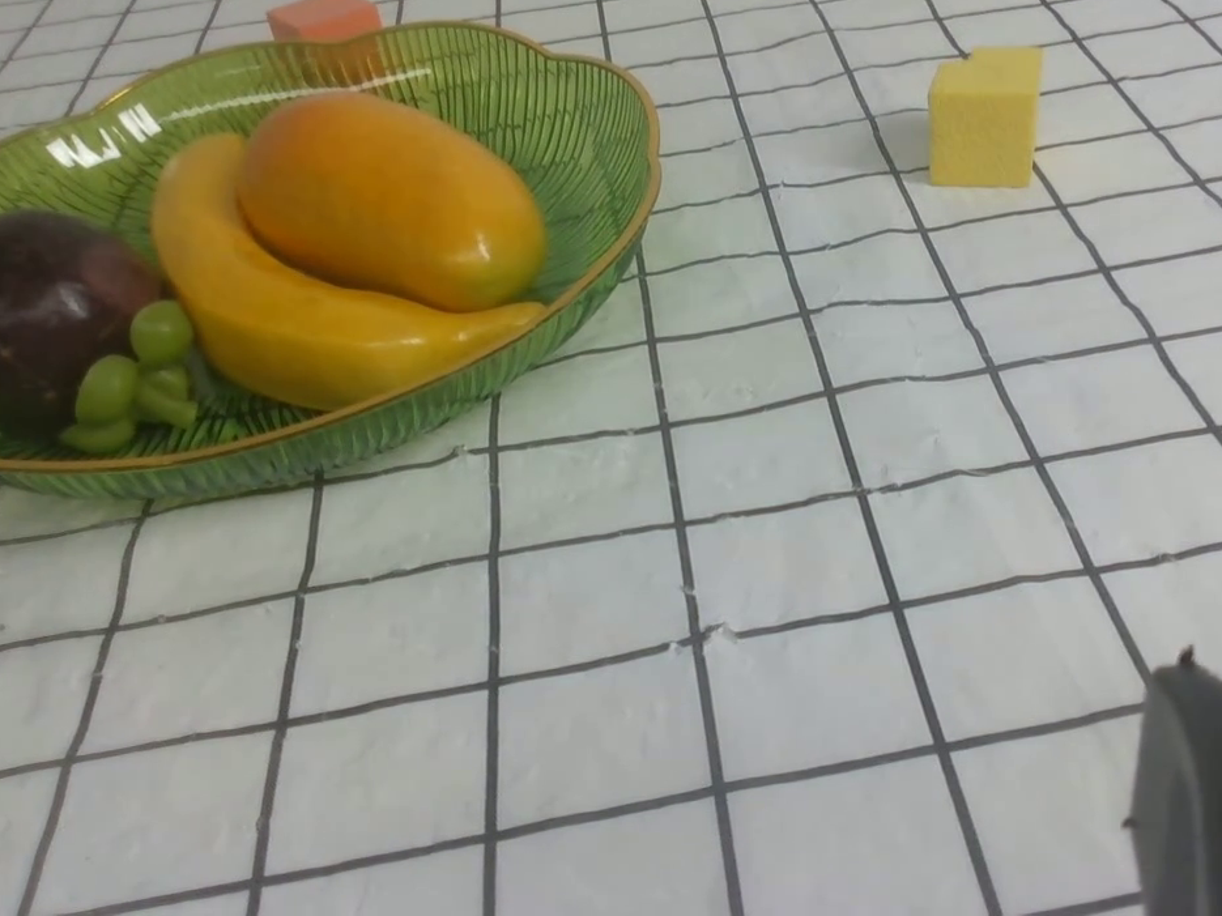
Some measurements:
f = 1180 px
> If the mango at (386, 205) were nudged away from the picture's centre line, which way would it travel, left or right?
Left
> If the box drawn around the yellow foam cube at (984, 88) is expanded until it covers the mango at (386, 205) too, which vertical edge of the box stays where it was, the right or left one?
Right
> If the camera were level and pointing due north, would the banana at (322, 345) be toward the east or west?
West
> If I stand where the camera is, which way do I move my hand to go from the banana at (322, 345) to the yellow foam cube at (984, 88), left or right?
Right
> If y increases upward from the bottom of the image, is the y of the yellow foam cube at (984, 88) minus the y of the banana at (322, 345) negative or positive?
Positive
